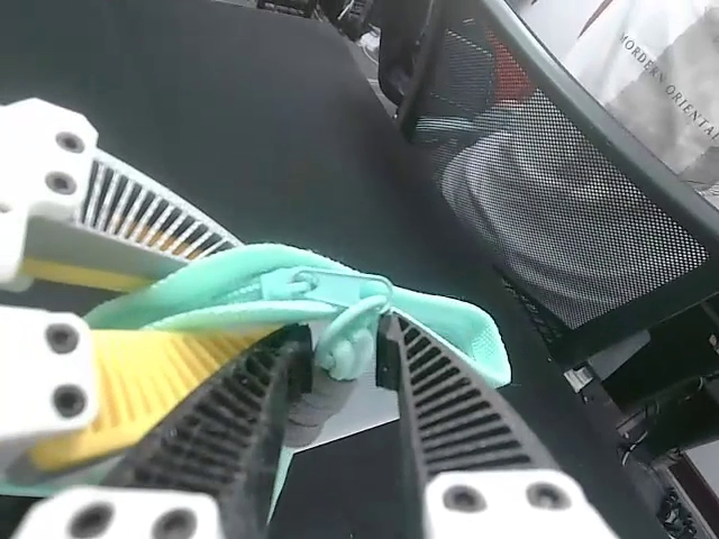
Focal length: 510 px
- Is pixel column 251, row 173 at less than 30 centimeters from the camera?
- no
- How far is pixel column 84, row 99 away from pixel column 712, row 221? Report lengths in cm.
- 58.0 centimeters
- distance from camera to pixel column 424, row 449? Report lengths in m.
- 0.086 meters
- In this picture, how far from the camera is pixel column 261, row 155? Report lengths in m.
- 0.496 meters
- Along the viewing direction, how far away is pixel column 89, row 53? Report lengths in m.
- 0.468 meters
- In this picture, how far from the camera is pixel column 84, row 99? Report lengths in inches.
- 17.1 inches
